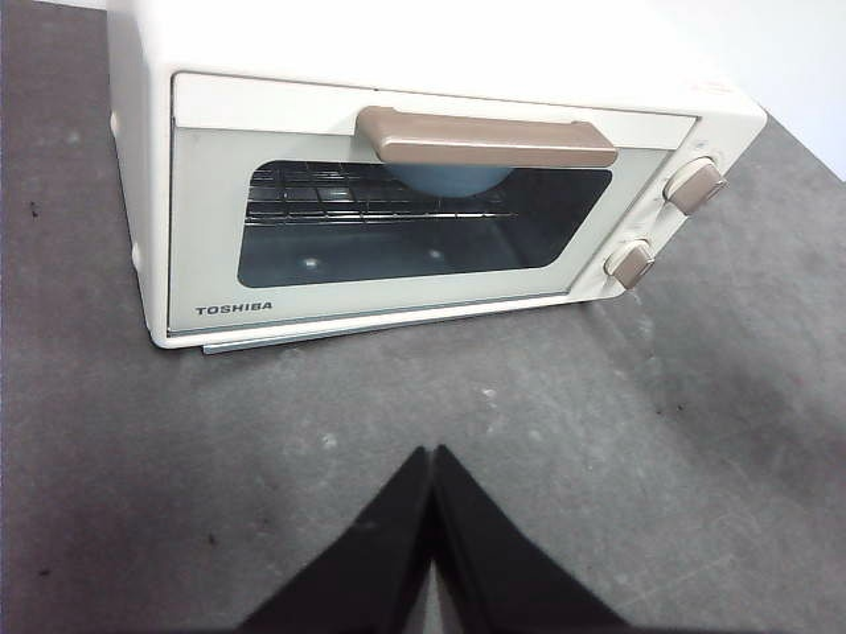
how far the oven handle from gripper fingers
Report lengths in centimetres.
18.9 cm.
